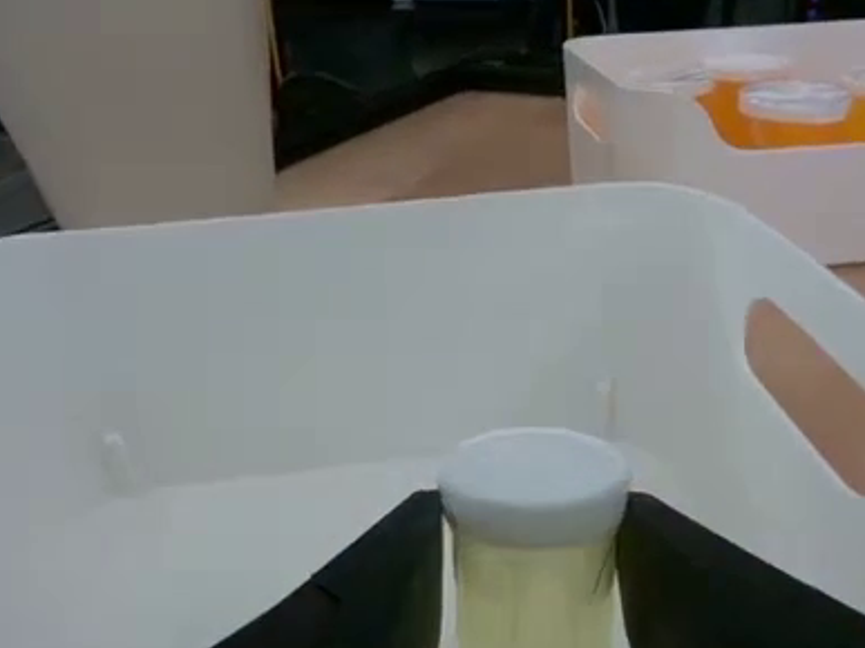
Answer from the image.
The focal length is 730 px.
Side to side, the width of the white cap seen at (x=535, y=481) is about 2.5 centimetres.
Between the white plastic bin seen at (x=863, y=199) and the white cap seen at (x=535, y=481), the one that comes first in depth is the white cap.
